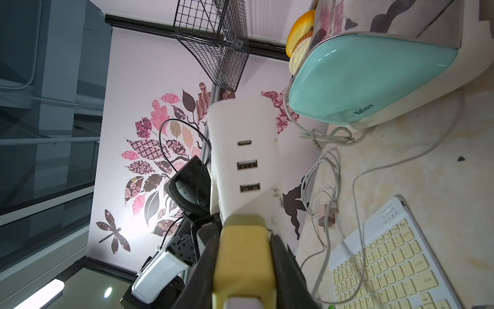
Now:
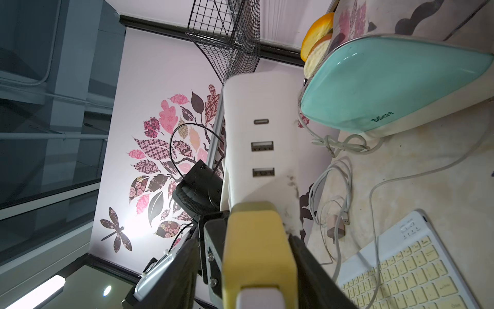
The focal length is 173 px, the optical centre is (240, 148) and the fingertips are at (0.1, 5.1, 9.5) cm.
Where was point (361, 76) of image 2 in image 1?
[343, 72]
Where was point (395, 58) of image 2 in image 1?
[372, 54]
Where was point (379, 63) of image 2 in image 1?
[357, 59]
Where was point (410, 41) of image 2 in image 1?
[385, 38]
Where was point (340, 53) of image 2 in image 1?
[320, 50]
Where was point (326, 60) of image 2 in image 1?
[308, 57]
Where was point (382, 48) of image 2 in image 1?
[359, 45]
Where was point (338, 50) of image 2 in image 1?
[318, 47]
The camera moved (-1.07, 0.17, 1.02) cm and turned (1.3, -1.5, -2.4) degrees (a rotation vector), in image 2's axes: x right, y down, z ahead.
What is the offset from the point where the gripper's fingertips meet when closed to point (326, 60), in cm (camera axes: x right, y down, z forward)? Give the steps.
In image 1: (308, 57)
Lens distortion: small
Corrected for the turn = (308, 57) rotated by (-1.3, 1.5, 2.4) degrees = (316, 64)
Parallax in x = 316 − 326 = -10 px
Pixels from centre = 316 − 240 = 76 px
Depth = (focal length × move right − pixels from centre × move ahead) ÷ parallax = (173 × (-1.07) − 76 × 1.02) ÷ (-10) = (-185.11 − 77.52) ÷ (-10) = -262.63 ÷ (-10) = 26.3 cm
Right of the camera ≈ 13.0 cm
Down from the camera ≈ -12.4 cm
Offset = (right, down, depth) − fingertips = (13.0, -12.4, 26.3) − (0.1, 5.1, 9.5) = (12.9, -17.5, 16.8) cm
If I closed now, would that point be between the fingertips? no
